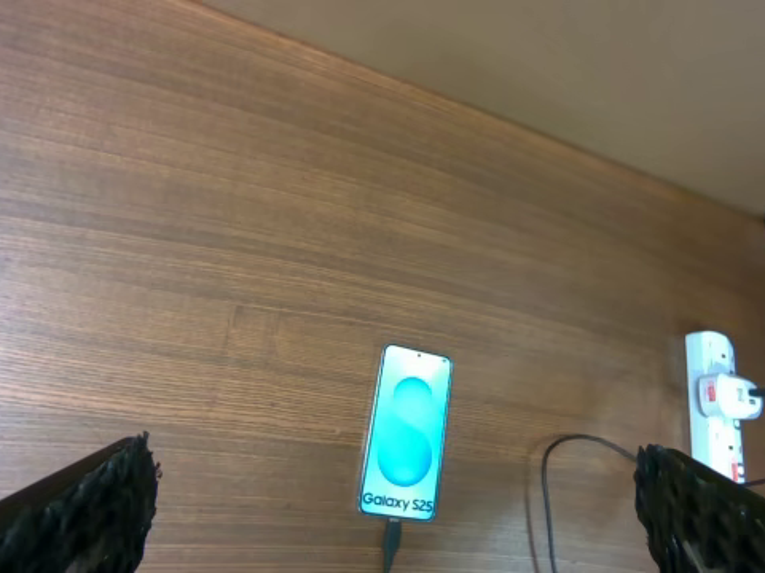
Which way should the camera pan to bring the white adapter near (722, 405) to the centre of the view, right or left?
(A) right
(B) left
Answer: (A) right
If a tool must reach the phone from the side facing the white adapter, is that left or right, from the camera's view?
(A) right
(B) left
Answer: (A) right
